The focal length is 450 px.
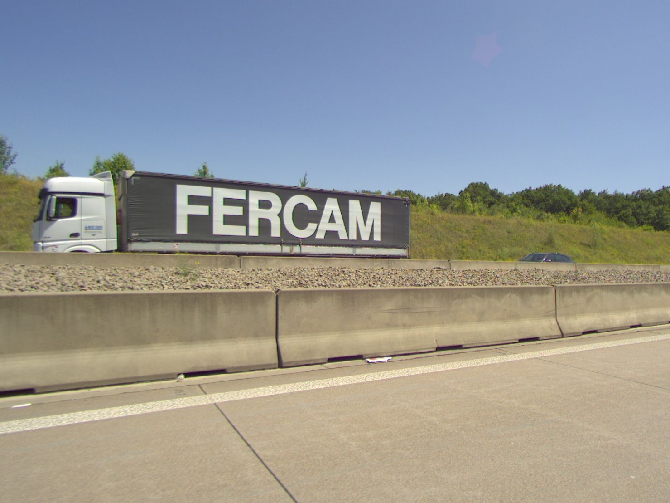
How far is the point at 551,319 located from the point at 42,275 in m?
9.10

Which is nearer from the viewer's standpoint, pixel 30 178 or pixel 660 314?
pixel 660 314

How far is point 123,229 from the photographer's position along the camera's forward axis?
17.3 meters

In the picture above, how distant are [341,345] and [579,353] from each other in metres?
3.98

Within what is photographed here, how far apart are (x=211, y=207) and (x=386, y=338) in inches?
537

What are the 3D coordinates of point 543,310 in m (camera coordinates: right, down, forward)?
(4.25, 1.15, 8.86)

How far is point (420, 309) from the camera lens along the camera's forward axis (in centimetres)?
742

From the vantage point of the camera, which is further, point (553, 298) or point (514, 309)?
point (553, 298)

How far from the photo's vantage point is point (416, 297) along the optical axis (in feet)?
24.1

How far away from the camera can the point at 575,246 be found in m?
49.0

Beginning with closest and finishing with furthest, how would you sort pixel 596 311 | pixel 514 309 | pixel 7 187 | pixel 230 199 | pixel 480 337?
pixel 480 337
pixel 514 309
pixel 596 311
pixel 230 199
pixel 7 187

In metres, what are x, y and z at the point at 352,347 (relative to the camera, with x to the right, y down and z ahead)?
(0.27, 1.38, 6.67)

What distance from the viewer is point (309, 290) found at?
21.3 ft

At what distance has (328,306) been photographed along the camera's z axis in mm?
6586

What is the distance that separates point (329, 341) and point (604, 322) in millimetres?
6966

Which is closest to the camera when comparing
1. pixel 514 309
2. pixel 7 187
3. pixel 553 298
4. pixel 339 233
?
pixel 514 309

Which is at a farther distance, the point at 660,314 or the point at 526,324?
the point at 660,314

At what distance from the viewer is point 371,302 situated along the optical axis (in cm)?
697

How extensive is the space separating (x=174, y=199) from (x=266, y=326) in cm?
1350

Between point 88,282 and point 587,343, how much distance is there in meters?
8.43

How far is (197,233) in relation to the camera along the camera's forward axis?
18.6 m

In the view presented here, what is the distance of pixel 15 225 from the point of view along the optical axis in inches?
1038

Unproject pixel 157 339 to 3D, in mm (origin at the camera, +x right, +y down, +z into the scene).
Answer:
(-2166, 1030, 5557)
